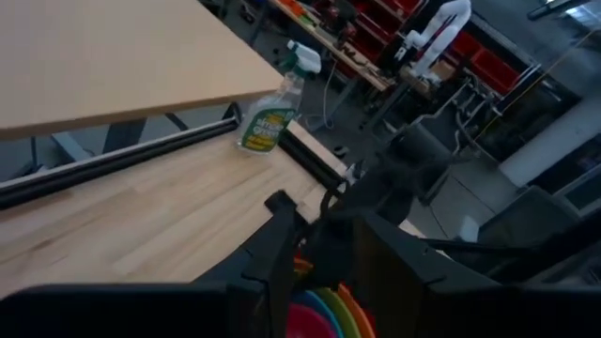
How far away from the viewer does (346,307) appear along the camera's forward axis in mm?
445

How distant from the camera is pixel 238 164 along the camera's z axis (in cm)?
68.1

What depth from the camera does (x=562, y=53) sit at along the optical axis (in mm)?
3470

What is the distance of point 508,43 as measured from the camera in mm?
3543

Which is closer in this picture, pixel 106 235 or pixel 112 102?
pixel 106 235

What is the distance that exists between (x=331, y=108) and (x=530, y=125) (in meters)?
2.948

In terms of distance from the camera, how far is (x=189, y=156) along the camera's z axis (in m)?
0.612

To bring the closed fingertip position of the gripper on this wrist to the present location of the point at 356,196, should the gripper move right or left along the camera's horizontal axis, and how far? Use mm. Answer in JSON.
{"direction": "right", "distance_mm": 42}

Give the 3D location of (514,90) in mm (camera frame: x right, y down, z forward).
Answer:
(2604, -1007, 3713)

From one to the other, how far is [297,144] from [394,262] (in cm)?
79.7

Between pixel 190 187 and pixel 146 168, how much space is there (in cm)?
8.1

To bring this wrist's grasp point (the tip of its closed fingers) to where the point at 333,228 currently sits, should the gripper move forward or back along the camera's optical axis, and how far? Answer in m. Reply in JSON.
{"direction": "forward", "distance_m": 0.238}

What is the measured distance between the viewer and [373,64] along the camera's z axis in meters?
3.148

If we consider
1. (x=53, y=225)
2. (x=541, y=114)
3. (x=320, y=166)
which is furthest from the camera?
(x=541, y=114)

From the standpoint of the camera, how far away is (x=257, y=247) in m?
0.075

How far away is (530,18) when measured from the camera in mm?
3427

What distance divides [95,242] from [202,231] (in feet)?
0.497

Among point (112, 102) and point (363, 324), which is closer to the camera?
point (363, 324)

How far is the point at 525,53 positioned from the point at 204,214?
4360 millimetres

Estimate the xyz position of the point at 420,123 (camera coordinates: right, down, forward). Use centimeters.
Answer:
(14.0, -5.8, 36.1)

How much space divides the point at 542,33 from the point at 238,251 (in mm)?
4648

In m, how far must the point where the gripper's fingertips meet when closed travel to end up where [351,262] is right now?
0.240

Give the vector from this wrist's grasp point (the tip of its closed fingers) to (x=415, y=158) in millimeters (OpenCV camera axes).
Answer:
(121, -35, 244)

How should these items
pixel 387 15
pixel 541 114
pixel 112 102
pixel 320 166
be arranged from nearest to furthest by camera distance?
pixel 112 102
pixel 320 166
pixel 387 15
pixel 541 114

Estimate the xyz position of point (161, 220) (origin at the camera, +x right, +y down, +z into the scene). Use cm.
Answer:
(-22.4, 7.6, 47.8)

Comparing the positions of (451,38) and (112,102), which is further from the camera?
(451,38)

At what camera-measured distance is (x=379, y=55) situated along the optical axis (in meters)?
3.386
